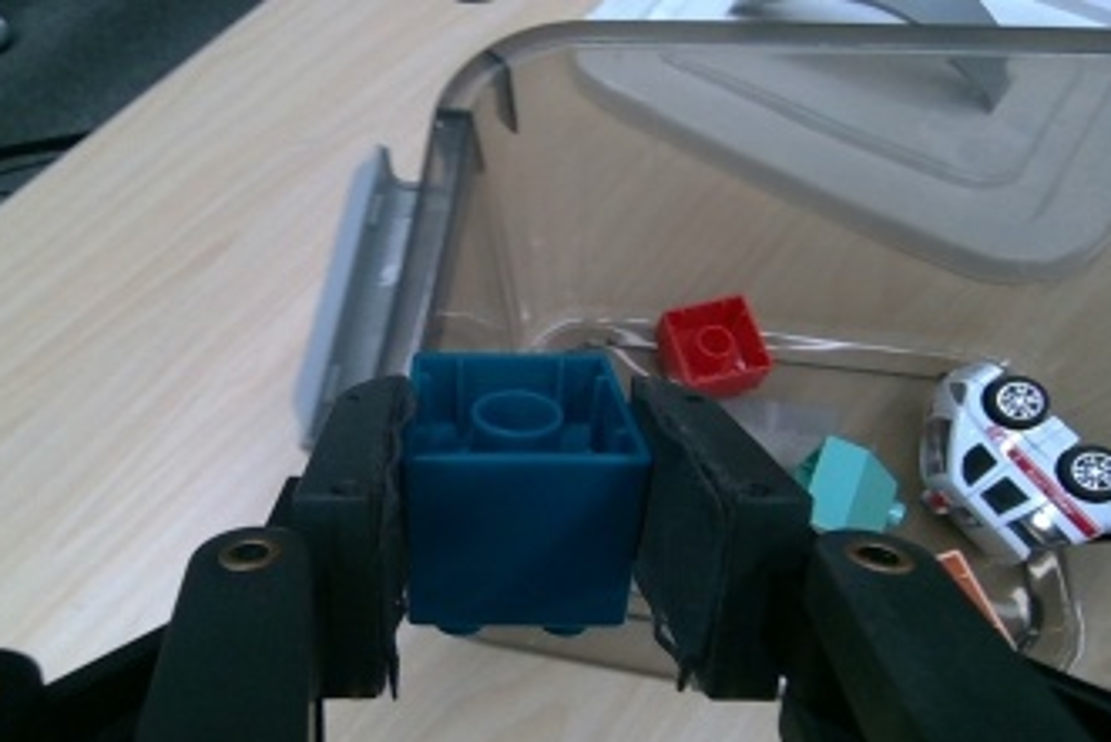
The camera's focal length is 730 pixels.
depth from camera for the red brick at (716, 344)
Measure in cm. 27.4
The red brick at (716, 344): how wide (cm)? 3.5
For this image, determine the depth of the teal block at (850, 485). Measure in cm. 23.4
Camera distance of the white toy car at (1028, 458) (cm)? 22.3
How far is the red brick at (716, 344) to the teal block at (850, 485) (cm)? 7.0
